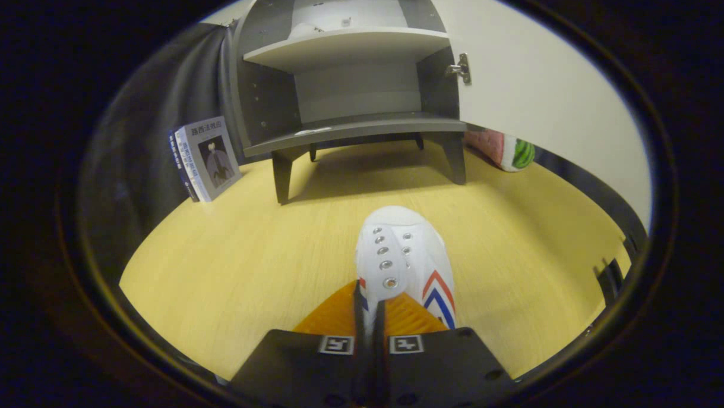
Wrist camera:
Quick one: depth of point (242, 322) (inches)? 5.3 in
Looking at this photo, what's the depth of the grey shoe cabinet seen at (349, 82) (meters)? 0.423 m
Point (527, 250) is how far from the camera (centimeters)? 16.7 cm
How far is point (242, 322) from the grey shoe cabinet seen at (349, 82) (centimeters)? 58.8 cm
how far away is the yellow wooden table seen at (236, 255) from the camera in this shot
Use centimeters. 22.8 cm
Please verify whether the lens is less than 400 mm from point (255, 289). Yes
